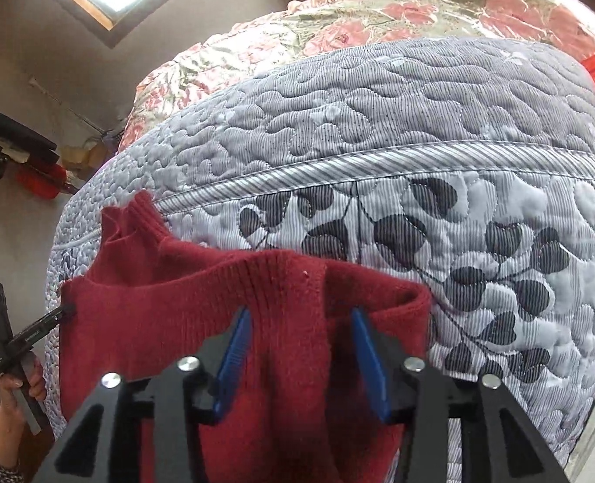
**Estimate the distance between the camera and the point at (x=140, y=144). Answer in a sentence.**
The distance from the camera to the point at (x=140, y=144) is 29.1 cm.

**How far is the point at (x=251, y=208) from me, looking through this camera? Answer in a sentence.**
The camera is separated from the point at (x=251, y=208) by 16.7 cm.

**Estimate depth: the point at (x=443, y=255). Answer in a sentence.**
In camera coordinates, the point at (x=443, y=255) has a depth of 11.8 cm.

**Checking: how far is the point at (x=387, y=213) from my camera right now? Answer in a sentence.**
The picture puts the point at (x=387, y=213) at a depth of 12.9 cm.

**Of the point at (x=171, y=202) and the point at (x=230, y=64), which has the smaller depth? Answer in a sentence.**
Out of the point at (x=171, y=202) and the point at (x=230, y=64), closest to the camera is the point at (x=171, y=202).

